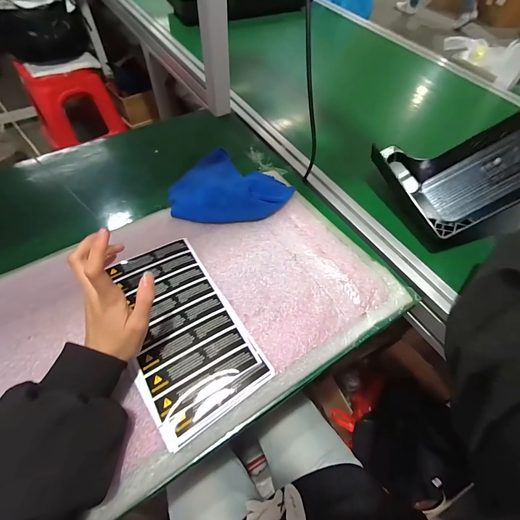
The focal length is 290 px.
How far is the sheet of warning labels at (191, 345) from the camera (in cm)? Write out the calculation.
Edge pixels: (120, 260), (224, 414)
Real span ≈ 23.7 cm
Apparent span = √((224 − 120)² + (414 − 260)²) = 186 px
Distance = focal length × real span / apparent span = 290 × 23.7 / 186 = 37.0 cm
